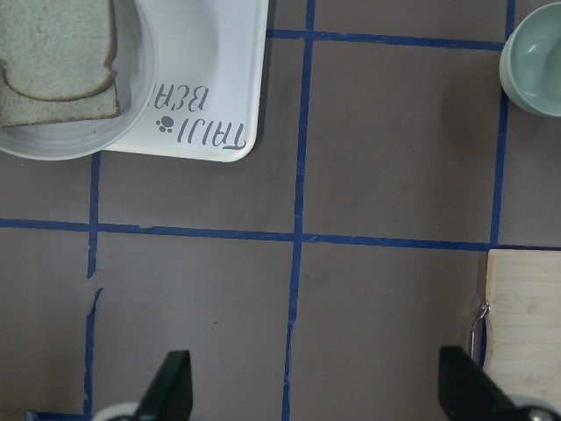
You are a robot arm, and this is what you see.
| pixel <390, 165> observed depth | 48.3 centimeters |
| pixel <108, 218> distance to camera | 48.2 centimeters |
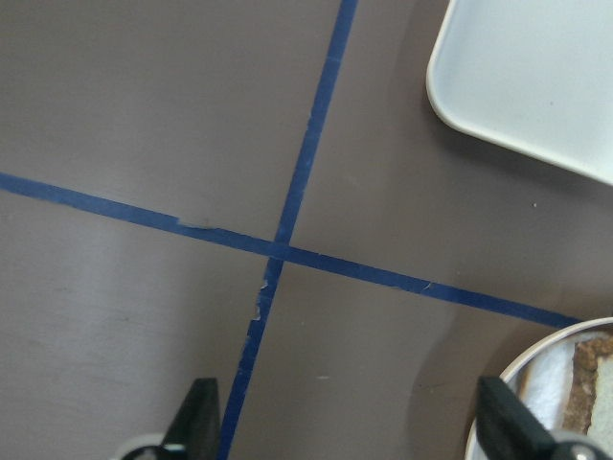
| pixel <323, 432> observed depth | 29.6 centimeters |
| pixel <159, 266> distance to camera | 27.1 centimeters |
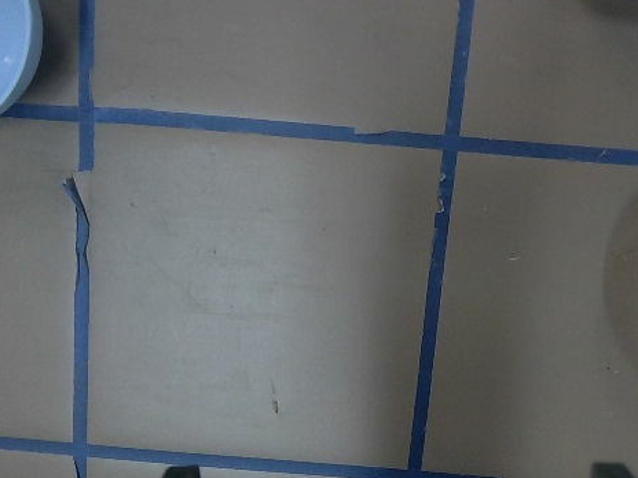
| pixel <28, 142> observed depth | 42.9 centimeters |
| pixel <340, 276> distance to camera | 43.4 centimeters |
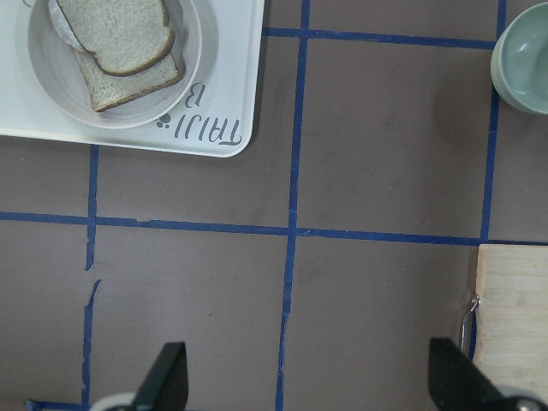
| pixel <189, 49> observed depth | 47.2 centimeters |
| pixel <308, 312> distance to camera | 49.1 centimeters |
